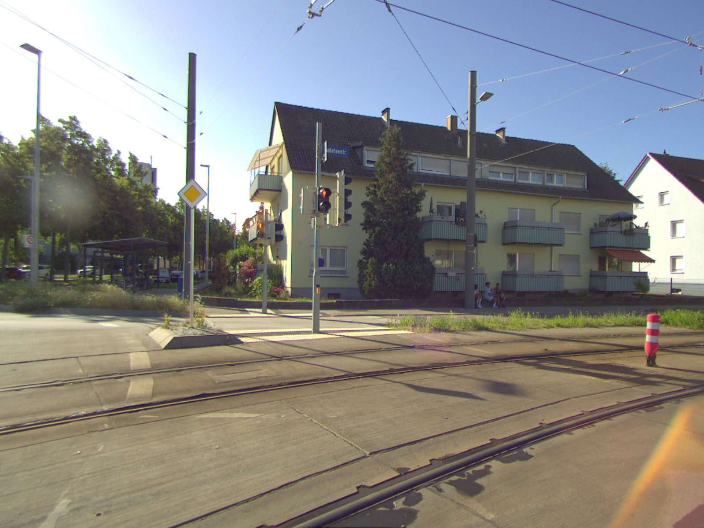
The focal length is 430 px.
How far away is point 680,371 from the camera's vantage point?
6347mm

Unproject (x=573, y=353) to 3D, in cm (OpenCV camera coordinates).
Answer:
(394, 153, 771)

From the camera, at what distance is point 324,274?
23516 mm

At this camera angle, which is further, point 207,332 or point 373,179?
point 373,179

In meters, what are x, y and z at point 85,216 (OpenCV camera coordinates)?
(-24.87, -4.27, 40.46)

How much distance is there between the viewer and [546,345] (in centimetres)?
835

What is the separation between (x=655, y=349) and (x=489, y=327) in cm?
336

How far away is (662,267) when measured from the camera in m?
36.5

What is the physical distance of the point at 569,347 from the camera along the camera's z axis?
8.18m

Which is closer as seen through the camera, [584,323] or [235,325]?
[235,325]

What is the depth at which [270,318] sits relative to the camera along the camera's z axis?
12.0m

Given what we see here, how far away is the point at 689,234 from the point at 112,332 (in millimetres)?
41113

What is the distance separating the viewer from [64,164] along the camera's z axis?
114 feet

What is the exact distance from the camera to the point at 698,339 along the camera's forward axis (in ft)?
31.2

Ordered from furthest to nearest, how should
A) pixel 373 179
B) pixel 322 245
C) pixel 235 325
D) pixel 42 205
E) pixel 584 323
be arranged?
1. pixel 42 205
2. pixel 322 245
3. pixel 373 179
4. pixel 584 323
5. pixel 235 325

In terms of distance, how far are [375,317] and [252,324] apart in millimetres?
4468

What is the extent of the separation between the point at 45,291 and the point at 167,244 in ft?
214

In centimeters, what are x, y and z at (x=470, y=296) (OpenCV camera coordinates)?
(534, 141, 1950)

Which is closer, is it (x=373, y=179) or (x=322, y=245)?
(x=373, y=179)

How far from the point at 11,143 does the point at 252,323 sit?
35733 millimetres

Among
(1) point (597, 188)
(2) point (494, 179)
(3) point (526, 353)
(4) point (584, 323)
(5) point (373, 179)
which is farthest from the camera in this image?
(1) point (597, 188)

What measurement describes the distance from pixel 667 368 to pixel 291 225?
1844 cm

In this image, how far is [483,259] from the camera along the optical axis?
88.4 ft
